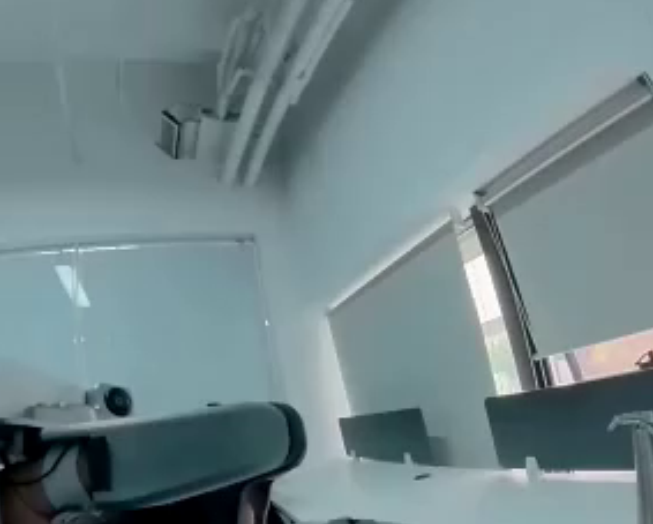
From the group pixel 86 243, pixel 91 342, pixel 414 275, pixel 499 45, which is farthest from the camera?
pixel 86 243

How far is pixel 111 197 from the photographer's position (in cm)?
237.9

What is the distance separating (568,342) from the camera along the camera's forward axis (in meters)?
1.010

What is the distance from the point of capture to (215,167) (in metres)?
2.783

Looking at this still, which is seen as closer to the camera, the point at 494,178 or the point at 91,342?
the point at 494,178

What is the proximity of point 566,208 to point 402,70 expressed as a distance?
98.9 cm

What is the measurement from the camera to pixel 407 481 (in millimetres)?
1104

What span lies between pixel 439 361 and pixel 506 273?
49.4 centimetres

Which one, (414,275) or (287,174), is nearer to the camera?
(414,275)

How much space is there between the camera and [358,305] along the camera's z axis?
6.985 ft

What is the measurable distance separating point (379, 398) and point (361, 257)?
2.701 feet

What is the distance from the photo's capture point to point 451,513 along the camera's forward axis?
2.326ft

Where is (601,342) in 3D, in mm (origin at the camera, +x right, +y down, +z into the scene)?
(884, 217, 907)

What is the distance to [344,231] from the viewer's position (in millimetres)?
2017

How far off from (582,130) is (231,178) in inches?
90.37

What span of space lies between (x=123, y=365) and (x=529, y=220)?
2.268 m

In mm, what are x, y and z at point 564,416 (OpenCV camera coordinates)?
(636, 384, 737)

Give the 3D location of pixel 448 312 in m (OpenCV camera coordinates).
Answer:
(0.529, 0.207, 1.443)

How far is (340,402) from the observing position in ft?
7.466

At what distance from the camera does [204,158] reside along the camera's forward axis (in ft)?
9.106

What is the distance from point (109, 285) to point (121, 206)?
1.930ft

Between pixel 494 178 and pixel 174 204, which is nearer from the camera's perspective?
pixel 494 178

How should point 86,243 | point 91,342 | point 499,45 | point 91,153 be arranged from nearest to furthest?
point 499,45 < point 91,342 < point 86,243 < point 91,153
